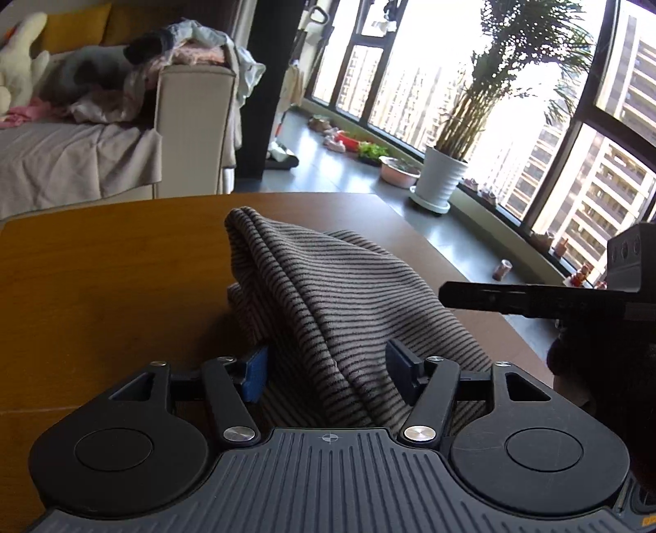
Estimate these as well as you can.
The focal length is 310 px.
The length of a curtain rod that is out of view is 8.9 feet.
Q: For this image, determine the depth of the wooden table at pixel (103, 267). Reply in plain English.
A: 22.9 cm from the camera.
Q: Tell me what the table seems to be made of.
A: Wood.
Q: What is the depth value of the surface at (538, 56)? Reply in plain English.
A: It's about 117.5 cm away.
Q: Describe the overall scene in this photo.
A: A black gripper is positioned over a table with a crumpled striped cloth on it, in a bright room. Behind the table there is a sofa piled with fabric and soft items on the left, and plants stand along large windows on the right. Tall buildings are visible outside.
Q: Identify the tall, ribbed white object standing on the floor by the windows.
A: It is a planter holding a tall leafy plant.
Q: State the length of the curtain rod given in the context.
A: 8.9 feet.
